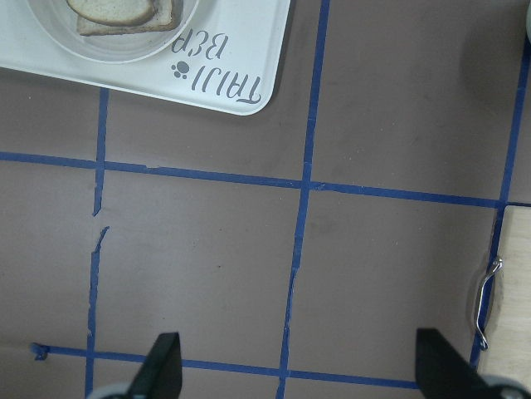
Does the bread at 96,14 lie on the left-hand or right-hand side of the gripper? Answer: left
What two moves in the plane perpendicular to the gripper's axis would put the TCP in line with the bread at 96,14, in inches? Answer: left: 7.6 inches; up: 8.8 inches
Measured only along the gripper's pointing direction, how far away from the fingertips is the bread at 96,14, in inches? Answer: 10.7 inches
